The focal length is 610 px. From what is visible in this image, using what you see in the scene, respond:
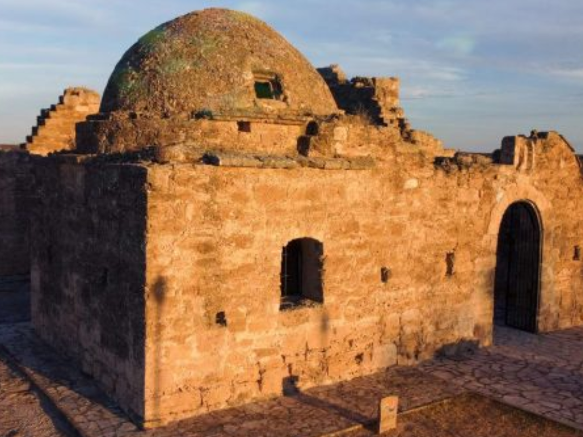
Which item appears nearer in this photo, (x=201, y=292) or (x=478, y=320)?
(x=201, y=292)

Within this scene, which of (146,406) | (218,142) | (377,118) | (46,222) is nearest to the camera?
(146,406)

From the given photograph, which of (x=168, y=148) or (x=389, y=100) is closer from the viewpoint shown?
(x=168, y=148)

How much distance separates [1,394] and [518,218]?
26.9 feet

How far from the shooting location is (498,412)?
22.9 ft

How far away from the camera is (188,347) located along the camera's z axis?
20.5 feet

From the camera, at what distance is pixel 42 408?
6519 millimetres

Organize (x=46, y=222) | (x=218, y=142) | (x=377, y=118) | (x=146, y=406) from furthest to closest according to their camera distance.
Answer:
1. (x=377, y=118)
2. (x=46, y=222)
3. (x=218, y=142)
4. (x=146, y=406)

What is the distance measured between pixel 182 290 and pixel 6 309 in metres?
5.93

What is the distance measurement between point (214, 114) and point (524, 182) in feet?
17.2

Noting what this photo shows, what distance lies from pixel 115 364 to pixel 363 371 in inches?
123

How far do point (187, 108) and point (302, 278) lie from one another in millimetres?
2552

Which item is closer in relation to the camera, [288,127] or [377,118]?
[288,127]

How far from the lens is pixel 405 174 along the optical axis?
8.12 metres

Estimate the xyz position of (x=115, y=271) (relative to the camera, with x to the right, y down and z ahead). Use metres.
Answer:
(-1.90, 0.57, 6.55)

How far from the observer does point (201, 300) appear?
6.31 m

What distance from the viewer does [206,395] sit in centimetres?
644

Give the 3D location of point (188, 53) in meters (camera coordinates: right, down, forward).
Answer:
(-1.34, -2.14, 7.92)

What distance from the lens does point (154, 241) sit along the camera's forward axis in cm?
597

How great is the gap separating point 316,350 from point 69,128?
28.0 ft

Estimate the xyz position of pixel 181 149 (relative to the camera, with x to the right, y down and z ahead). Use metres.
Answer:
(-1.14, -0.71, 6.30)

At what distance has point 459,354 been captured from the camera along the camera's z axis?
8897 millimetres

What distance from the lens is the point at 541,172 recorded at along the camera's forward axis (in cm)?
995
